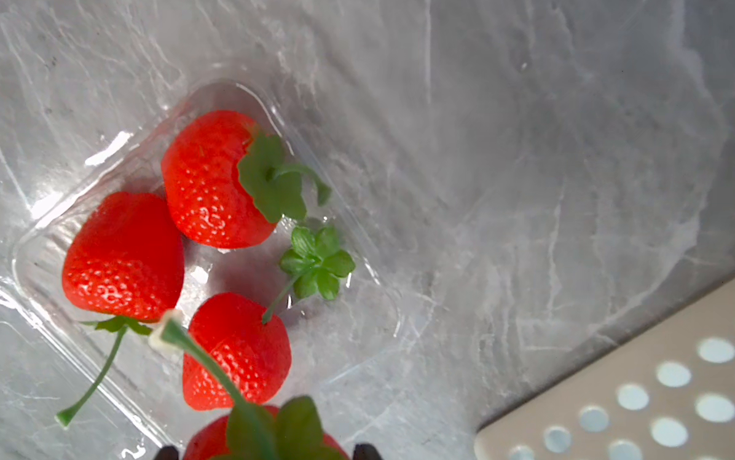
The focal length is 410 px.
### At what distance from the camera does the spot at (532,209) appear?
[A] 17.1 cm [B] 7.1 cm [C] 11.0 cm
[A] 17.1 cm

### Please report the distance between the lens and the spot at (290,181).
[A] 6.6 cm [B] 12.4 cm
[B] 12.4 cm

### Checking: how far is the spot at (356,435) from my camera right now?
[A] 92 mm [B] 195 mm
[B] 195 mm

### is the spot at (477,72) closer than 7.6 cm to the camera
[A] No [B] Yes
[A] No

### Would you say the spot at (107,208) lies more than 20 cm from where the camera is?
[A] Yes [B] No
[B] No

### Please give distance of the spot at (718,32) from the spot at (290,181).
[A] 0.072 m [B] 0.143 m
[B] 0.143 m

